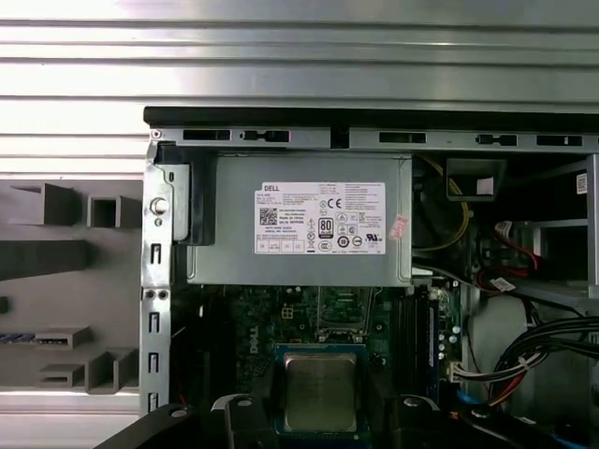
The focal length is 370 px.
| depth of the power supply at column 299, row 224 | 0.22 m |
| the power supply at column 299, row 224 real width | 0.11 m |
